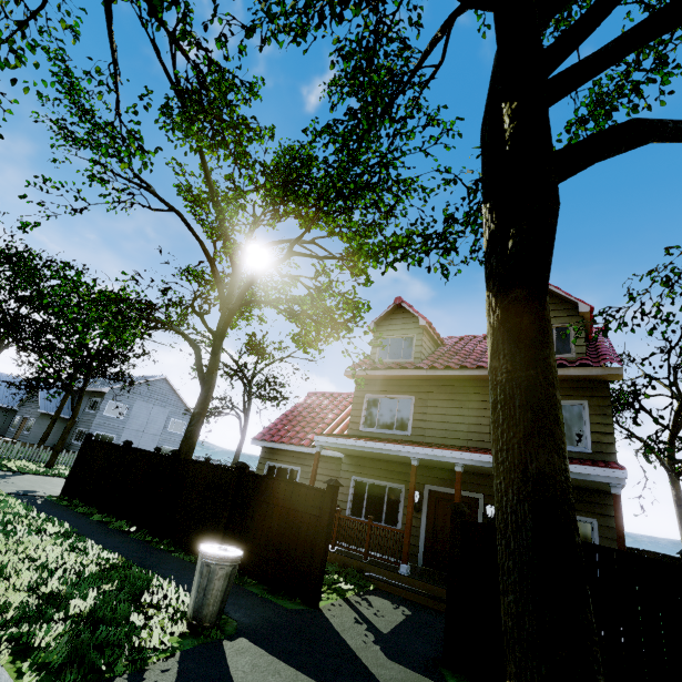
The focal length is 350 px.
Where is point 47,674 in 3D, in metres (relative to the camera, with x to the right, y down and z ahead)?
(-2.99, 3.40, 3.55)

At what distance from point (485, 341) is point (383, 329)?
4.19 m

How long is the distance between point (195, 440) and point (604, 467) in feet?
45.7

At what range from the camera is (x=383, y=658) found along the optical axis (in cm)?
516

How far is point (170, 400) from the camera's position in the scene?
3938cm

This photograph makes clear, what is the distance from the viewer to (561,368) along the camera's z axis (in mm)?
10135

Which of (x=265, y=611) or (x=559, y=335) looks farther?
(x=559, y=335)

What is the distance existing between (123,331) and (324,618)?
11.4m

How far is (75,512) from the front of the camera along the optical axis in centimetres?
1079

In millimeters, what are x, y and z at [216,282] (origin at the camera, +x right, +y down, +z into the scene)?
(-6189, -2908, 17584)

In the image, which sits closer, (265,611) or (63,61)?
(265,611)

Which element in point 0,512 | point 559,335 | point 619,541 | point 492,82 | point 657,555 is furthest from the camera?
point 657,555

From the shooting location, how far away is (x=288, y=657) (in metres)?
4.64

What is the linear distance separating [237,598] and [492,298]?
6.69 m

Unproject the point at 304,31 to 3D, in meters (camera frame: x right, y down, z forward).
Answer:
(-0.67, -5.65, 6.51)

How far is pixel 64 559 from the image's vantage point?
21.2ft

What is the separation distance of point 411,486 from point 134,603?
659cm

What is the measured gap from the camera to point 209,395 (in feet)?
51.6

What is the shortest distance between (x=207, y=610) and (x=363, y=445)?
245 inches

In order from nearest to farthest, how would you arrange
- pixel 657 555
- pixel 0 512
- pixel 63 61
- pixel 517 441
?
pixel 517 441
pixel 0 512
pixel 63 61
pixel 657 555

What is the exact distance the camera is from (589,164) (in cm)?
410

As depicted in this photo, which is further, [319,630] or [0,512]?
[0,512]

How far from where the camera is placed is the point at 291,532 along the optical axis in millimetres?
7447
